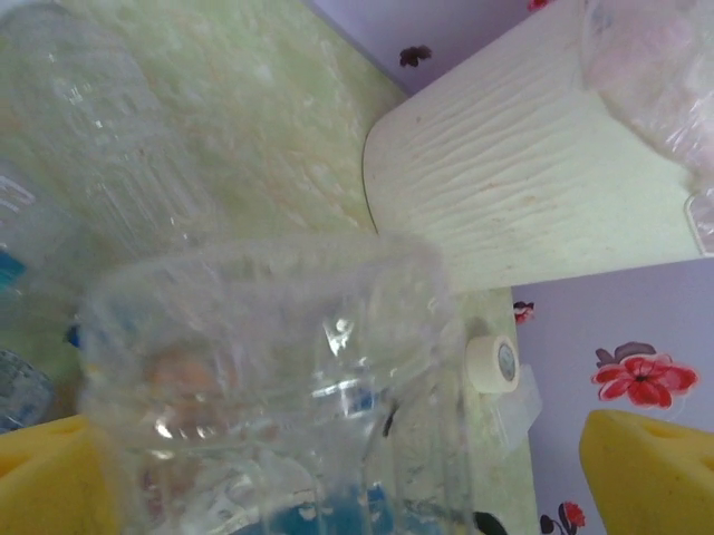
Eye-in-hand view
Distance from camera to point x=578, y=58: does it exceed 500 millimetres? Write 1 for yes and 0 for no. 0
Tell me: point x=580, y=410 or point x=428, y=105, which is nearer the camera? Tell me briefly. Point x=428, y=105, by the look of it.
From where the camera sits, does point x=308, y=192 lie nearer than point x=92, y=129? Write 1 for yes and 0 for no. 0
